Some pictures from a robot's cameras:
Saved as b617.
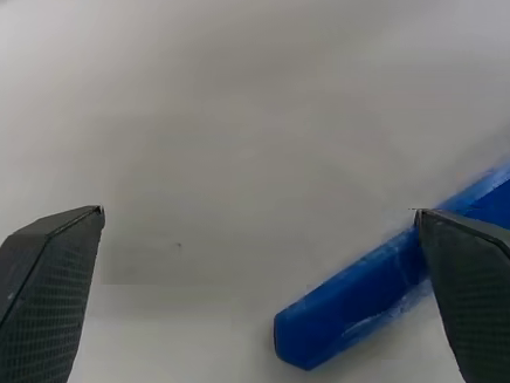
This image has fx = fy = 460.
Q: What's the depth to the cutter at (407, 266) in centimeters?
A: The camera is separated from the cutter at (407, 266) by 9.9 cm.
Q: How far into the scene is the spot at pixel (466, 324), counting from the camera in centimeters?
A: The camera sees the spot at pixel (466, 324) at a depth of 8.1 cm.
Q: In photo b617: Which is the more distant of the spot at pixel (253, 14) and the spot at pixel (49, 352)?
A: Of the spot at pixel (253, 14) and the spot at pixel (49, 352), the one sitting further away is the spot at pixel (253, 14).
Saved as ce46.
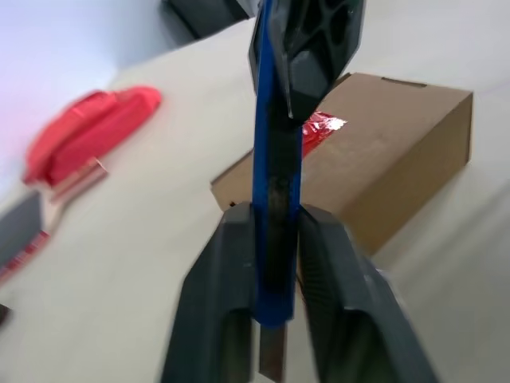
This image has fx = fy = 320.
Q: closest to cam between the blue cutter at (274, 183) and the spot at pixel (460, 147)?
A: Comparing the blue cutter at (274, 183) with the spot at pixel (460, 147), the nearer to the camera is the blue cutter at (274, 183).
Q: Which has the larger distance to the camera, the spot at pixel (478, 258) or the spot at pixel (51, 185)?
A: Comparing the spot at pixel (51, 185) and the spot at pixel (478, 258), the more distant object is the spot at pixel (51, 185).
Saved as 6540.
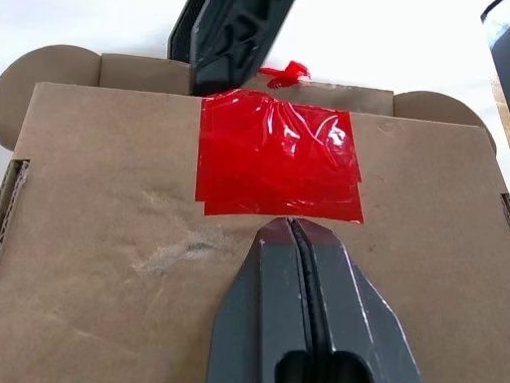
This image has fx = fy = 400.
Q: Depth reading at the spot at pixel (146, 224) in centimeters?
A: In this image, the depth of the spot at pixel (146, 224) is roughly 9.9 cm.
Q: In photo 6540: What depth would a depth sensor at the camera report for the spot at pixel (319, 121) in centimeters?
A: The camera's distance to the spot at pixel (319, 121) comes out to 12.8 cm.
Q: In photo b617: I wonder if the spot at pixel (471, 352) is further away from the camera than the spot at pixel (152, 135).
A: no
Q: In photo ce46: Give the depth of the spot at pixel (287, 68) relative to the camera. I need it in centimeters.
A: The spot at pixel (287, 68) sits 7.5 cm from the camera.
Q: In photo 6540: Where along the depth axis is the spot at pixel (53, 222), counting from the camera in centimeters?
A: The spot at pixel (53, 222) appears at a camera distance of 9.6 cm.
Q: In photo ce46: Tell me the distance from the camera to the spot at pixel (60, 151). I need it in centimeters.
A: The estimated depth of the spot at pixel (60, 151) from the camera is 50.2 cm.
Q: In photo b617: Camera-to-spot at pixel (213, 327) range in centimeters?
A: Measured from the camera, the spot at pixel (213, 327) is 9.5 cm away.
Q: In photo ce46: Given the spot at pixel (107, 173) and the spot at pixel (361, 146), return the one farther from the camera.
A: For the spot at pixel (107, 173) versus the spot at pixel (361, 146), the deeper object is the spot at pixel (107, 173).
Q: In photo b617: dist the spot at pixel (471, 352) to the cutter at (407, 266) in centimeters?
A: Taking depth into account, the spot at pixel (471, 352) and the cutter at (407, 266) are 2.4 cm apart.
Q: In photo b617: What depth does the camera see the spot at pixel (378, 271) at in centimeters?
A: The spot at pixel (378, 271) sits 9.8 cm from the camera.
